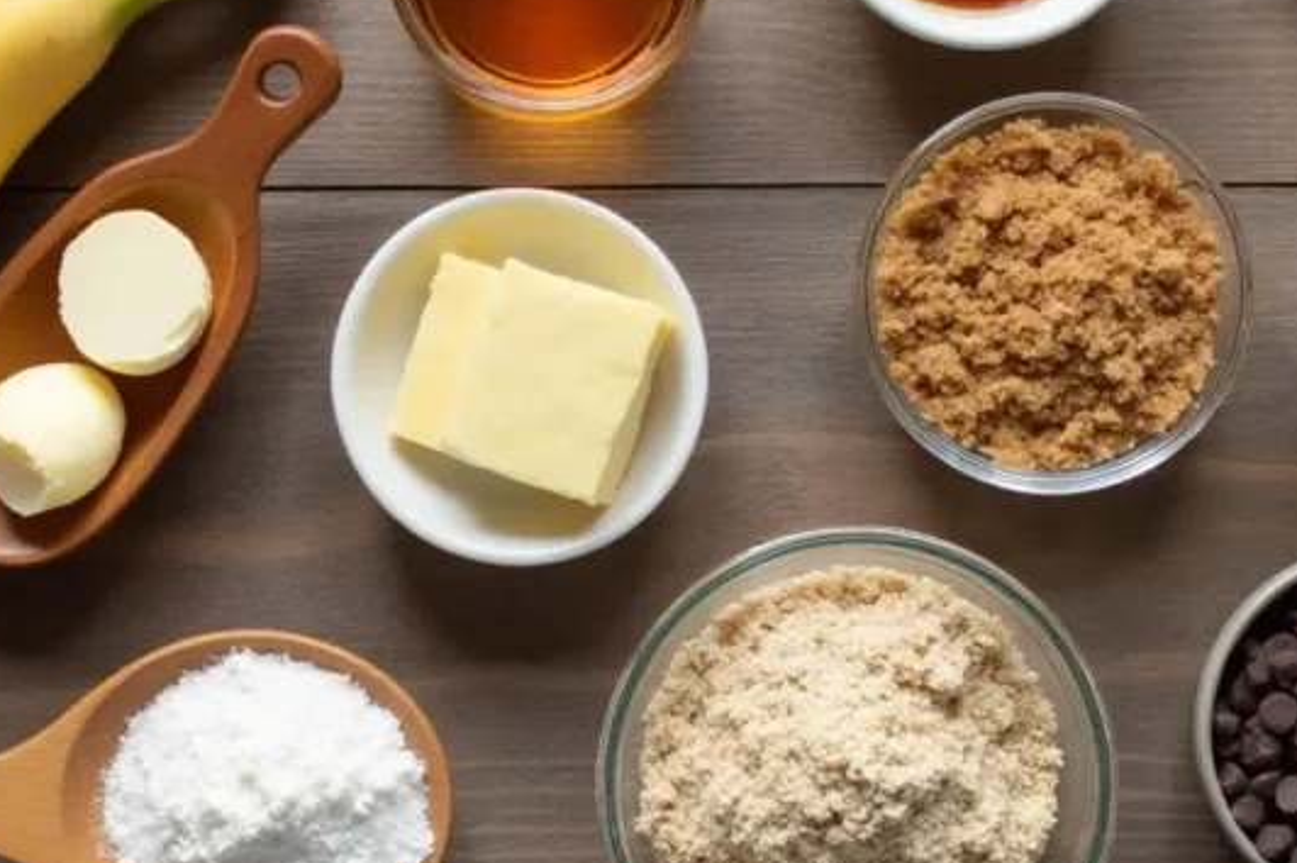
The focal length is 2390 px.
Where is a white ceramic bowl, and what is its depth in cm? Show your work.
Pixel: (464, 488)
Edges: (469, 557), (549, 193)
Apparent span = √((549 − 469)² + (557 − 193)²) = 373 px
Physical span ≈ 7.8 cm
Depth = focal length × physical span ÷ apparent span = 2390 × 7.8 ÷ 373 = 50.0 cm
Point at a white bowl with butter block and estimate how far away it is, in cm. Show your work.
Pixel: (520, 379)
Edges: (493, 193), (544, 564)
Apparent span = √((544 − 493)² + (564 − 193)²) = 374 px
Physical span ≈ 7.7 cm
Depth = focal length × physical span ÷ apparent span = 2390 × 7.7 ÷ 374 = 49.2 cm
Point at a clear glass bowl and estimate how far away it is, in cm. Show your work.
Pixel: (1222, 313)
Edges: (1059, 493), (1078, 93)
Apparent span = √((1078 − 1059)² + (493 − 93)²) = 400 px
Physical span ≈ 8.2 cm
Depth = focal length × physical span ÷ apparent span = 2390 × 8.2 ÷ 400 = 49.0 cm
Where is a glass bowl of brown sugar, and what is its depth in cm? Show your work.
Pixel: (1054, 293)
Edges: (1044, 93), (1059, 493)
Apparent span = √((1059 − 1044)² + (493 − 93)²) = 400 px
Physical span ≈ 8.1 cm
Depth = focal length × physical span ÷ apparent span = 2390 × 8.1 ÷ 400 = 48.4 cm
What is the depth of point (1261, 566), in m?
0.511
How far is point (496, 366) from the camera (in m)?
0.485
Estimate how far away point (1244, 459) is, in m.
0.512
